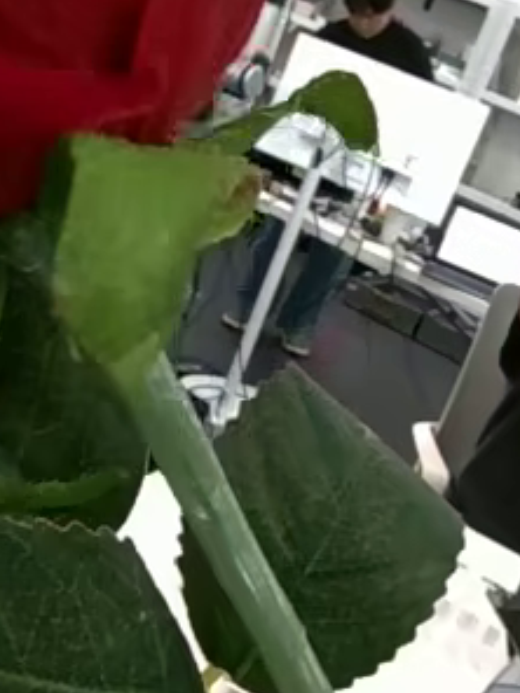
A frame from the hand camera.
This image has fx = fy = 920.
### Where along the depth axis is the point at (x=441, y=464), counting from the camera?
149.9cm

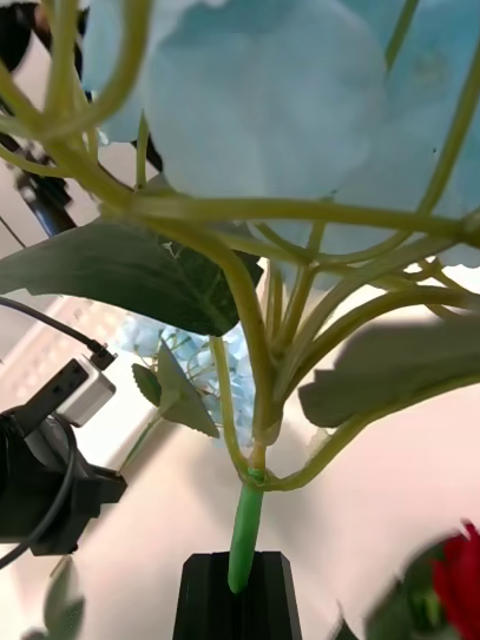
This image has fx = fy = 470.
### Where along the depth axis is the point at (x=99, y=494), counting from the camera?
33.2cm

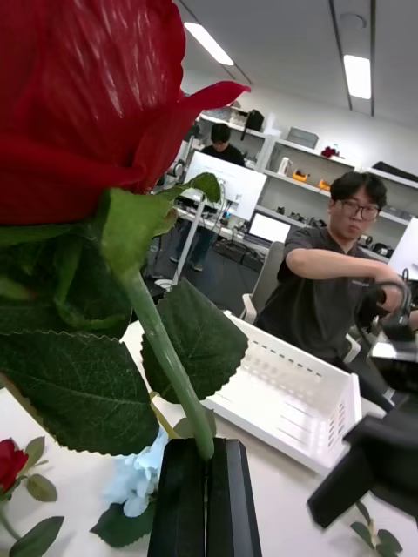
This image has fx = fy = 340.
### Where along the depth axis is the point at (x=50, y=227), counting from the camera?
8.1cm

